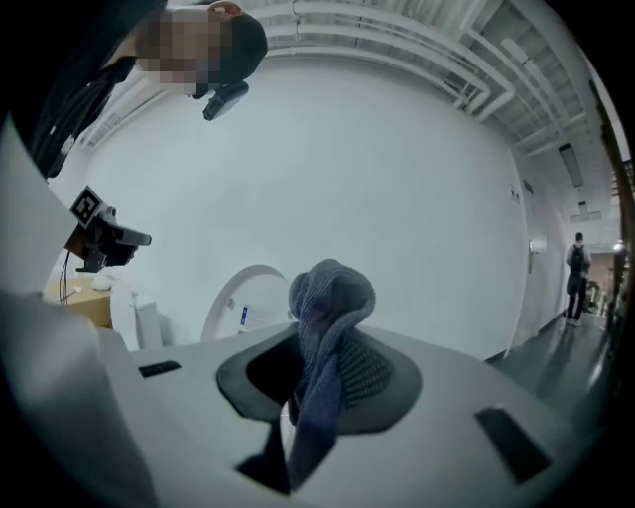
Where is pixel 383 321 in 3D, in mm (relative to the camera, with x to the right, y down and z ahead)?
(291, 334, 623)

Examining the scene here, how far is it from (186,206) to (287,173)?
0.587 m

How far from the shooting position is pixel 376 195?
0.651 meters

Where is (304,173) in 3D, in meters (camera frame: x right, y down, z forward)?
(-0.077, -0.358, 0.651)

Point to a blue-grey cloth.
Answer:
[332,292]

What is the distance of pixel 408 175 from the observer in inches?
26.02

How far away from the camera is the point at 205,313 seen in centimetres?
58.0

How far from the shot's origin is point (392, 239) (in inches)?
25.26

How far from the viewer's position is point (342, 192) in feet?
2.129

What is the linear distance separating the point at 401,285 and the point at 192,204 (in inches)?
44.25

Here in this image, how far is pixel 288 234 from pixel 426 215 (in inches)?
26.68

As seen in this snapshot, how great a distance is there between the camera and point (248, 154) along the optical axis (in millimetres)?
653

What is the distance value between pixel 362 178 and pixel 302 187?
11.34 inches

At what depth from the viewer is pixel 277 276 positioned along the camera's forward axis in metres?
0.587

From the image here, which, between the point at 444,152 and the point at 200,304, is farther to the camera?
the point at 444,152

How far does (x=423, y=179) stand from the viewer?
2.171 feet
